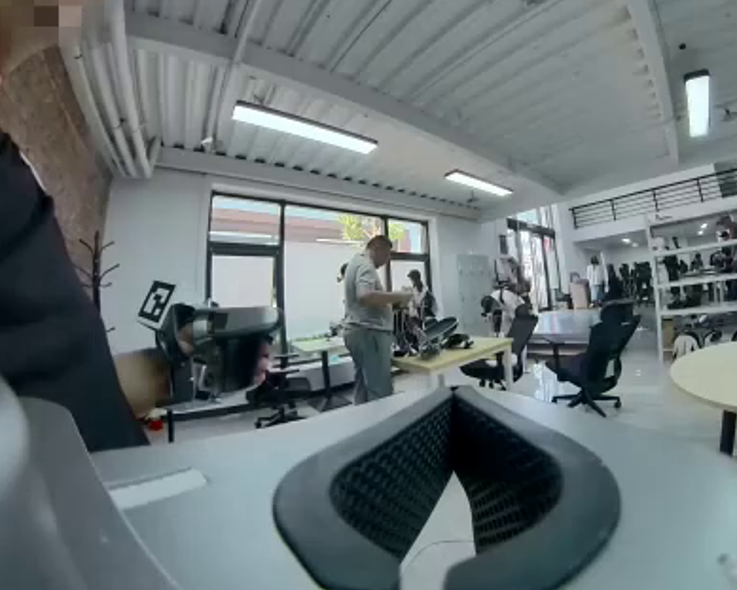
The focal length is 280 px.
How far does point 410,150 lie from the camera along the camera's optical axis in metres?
3.065

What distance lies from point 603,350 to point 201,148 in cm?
443.6

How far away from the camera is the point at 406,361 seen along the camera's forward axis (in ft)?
6.837

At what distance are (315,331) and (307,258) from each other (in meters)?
1.000

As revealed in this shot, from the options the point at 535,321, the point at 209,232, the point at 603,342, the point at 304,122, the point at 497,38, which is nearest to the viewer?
the point at 497,38

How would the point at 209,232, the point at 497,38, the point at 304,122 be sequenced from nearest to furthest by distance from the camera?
the point at 497,38 < the point at 304,122 < the point at 209,232

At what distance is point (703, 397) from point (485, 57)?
2.346 metres

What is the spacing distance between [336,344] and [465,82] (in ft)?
9.840

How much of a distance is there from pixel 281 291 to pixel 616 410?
402.5 cm

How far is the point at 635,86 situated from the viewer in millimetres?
1344

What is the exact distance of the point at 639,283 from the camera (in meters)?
4.921

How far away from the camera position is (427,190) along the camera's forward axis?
443.8cm

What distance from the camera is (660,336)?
240.7cm

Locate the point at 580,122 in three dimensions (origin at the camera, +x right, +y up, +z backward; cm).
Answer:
(213.5, 179.9, -208.1)

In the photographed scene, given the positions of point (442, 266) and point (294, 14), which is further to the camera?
point (442, 266)

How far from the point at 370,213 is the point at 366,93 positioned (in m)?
2.617

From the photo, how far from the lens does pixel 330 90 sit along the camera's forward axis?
185.6cm

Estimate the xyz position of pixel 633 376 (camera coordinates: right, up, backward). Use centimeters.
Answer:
(292.4, -109.6, -236.9)

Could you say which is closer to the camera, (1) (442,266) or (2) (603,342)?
(2) (603,342)

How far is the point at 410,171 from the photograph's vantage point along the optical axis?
3663 millimetres

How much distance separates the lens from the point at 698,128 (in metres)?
1.171

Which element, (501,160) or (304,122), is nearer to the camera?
(304,122)

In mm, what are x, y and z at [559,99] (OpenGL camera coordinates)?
(1636, 1762, -1801)
